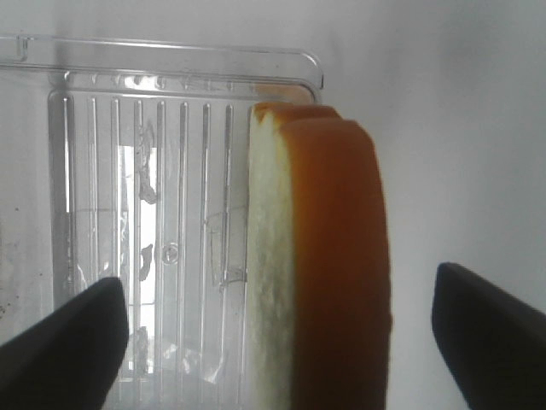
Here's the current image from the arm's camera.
(1) Looking at the wrist camera feed, what's the up/down separation between the slice near column 316, row 256 and the gripper's pointing line? Answer in m. Answer in JSON. Positive means up.
Solution: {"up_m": 0.031}
(2) Work out how far the slice near column 316, row 256 is from the camera's viewpoint. Answer in m. Answer in JSON.
Solution: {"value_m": 0.082}
